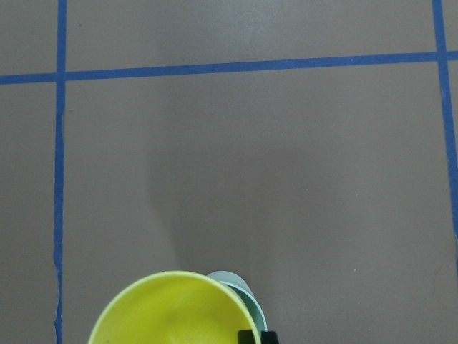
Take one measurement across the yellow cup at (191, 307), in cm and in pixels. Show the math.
Real span ≈ 7.8 cm
Edges: (106, 307), (245, 307)
Apparent span = 245 − 106 = 139 px
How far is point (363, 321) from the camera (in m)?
0.33
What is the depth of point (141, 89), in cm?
35.6
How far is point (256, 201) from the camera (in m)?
0.34
